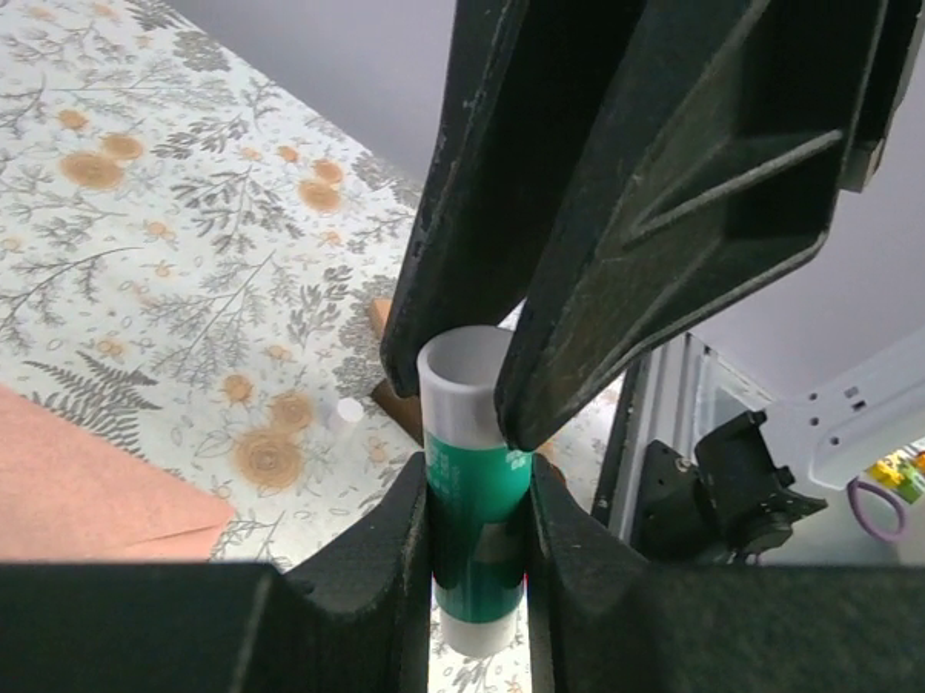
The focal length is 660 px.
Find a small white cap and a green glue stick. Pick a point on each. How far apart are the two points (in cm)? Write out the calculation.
Small white cap: pixel (475, 638), depth: about 13.2 cm
Green glue stick: pixel (480, 472), depth: about 11.4 cm
Gap across the image: about 3.6 cm
Depth gap = 13.2 - 11.4 = 1.8 cm
Distance = sqrt(gap across the image^2 + depth gap^2) = sqrt(3.6^2 + 1.8^2) = 4.0 cm
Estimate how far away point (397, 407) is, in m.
0.50
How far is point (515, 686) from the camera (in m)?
0.43
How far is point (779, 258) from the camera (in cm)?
12.2
